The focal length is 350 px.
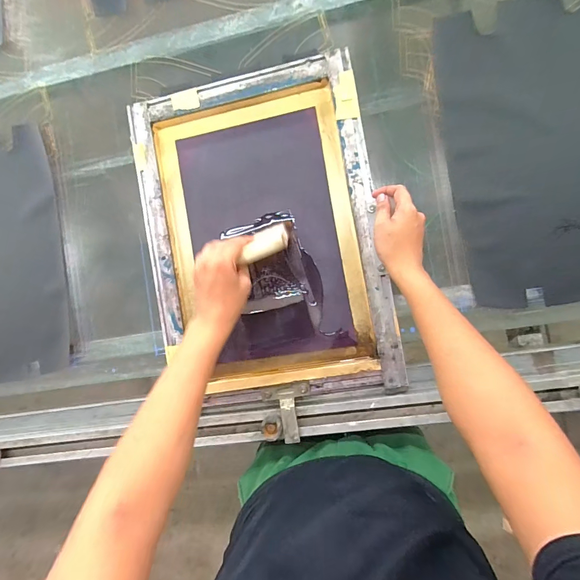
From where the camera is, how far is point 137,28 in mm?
664

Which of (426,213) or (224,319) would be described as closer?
(224,319)

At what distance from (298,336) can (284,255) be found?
0.469 feet

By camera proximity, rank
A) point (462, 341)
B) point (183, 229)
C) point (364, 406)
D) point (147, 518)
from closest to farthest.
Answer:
point (147, 518)
point (462, 341)
point (364, 406)
point (183, 229)

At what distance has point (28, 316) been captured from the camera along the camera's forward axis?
2.188ft

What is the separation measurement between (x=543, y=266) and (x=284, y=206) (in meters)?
0.45

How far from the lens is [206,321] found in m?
0.45

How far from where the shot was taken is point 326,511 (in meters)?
0.33

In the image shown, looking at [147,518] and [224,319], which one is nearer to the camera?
[147,518]

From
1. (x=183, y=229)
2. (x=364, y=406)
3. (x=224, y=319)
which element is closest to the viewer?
(x=224, y=319)

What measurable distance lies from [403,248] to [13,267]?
0.72m

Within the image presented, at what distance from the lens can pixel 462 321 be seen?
0.40 meters

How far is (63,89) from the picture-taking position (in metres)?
0.65

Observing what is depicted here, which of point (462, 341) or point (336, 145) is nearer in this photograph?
point (462, 341)

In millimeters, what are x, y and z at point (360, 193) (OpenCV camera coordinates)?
(114, -155, 558)

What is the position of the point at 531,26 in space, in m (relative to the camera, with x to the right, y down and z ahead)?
(0.417, -0.455, 0.596)

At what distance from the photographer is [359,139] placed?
0.56 meters

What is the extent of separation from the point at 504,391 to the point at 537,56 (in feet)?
1.99

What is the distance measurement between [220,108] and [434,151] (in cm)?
36.5

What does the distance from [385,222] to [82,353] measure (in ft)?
1.98

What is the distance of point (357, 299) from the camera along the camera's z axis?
0.58 meters

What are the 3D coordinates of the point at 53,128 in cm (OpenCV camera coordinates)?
(-45.7, -31.2, 66.9)

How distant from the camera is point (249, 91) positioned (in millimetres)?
578
